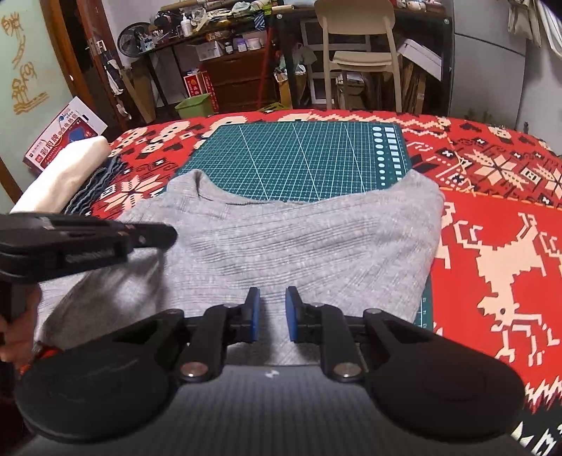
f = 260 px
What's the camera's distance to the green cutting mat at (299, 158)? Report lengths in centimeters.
30.5 centimeters
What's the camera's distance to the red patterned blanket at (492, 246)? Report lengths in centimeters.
16.7 centimeters
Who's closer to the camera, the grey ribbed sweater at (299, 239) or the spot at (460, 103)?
the grey ribbed sweater at (299, 239)
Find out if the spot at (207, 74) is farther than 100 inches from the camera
nope
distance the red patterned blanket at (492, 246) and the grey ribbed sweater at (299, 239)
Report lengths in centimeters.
17.5 centimeters
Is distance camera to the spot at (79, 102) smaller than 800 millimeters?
nope
